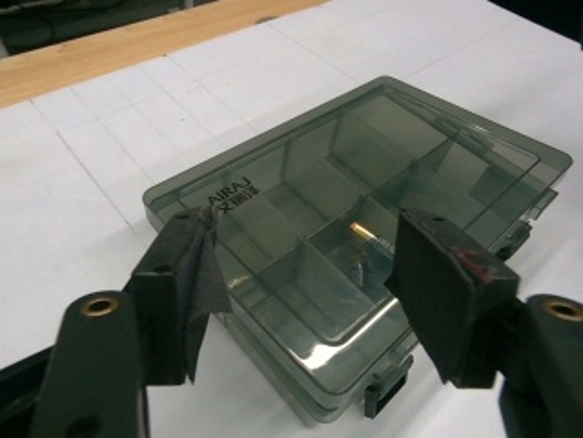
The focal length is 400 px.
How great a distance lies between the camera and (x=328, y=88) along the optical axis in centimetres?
48.1

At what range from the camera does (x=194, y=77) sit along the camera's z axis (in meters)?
0.460

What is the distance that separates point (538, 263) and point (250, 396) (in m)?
0.264

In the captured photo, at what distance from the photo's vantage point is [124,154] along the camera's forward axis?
0.360 m

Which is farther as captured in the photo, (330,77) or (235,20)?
(235,20)

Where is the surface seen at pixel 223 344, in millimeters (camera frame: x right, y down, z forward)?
(-47, 86, 270)

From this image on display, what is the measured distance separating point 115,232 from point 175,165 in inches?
3.64

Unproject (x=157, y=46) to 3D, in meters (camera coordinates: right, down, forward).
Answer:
(-0.170, -0.219, 0.491)

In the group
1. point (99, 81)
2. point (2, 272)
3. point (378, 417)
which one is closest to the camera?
point (2, 272)

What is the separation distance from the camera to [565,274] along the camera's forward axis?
34.1 cm

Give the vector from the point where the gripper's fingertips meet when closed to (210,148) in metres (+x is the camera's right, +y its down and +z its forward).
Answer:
(-0.082, -0.076, 0.267)

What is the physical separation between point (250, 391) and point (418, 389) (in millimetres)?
113

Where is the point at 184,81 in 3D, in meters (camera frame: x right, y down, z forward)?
(-0.124, -0.160, 0.452)

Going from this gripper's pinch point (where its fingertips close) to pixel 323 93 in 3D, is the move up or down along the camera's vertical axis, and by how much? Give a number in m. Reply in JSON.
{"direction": "up", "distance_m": 0.156}

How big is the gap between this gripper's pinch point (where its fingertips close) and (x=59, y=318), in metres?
0.179

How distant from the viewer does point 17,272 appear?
225mm

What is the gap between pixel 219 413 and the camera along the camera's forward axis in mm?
229

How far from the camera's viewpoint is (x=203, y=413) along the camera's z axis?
22.3 centimetres

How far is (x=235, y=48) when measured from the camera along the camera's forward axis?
1.693 ft

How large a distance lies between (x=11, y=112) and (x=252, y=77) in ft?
0.844

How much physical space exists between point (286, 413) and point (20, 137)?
12.04 inches

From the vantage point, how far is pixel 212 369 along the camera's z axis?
9.84 inches

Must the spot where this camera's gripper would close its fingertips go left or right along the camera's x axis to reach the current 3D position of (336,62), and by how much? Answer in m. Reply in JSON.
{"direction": "right", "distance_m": 0.055}

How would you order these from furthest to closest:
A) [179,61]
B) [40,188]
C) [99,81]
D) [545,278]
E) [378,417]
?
[179,61], [99,81], [545,278], [40,188], [378,417]

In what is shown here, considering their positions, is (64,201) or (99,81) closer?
(64,201)

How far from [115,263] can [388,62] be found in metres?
0.436

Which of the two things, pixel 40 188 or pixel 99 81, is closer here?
pixel 40 188
